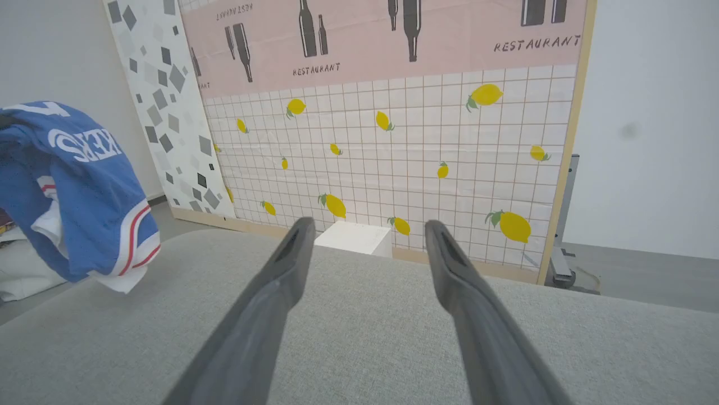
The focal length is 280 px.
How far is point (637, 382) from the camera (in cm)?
20.7
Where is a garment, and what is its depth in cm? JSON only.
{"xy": [84, 192], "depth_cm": 29.7}
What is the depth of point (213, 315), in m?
0.316
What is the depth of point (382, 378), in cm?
23.0
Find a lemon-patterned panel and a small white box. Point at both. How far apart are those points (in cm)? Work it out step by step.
Lemon-patterned panel: at (394, 157), depth ~ 85.4 cm
Small white box: at (354, 235), depth ~ 92.8 cm
Offset across the image ~ 27.8 cm
Depth offset = 92.8 - 85.4 = 7.4 cm
Total distance = sqrt(offset across the image**2 + depth offset**2) = sqrt(27.8**2 + 7.4**2) = 28.8 cm
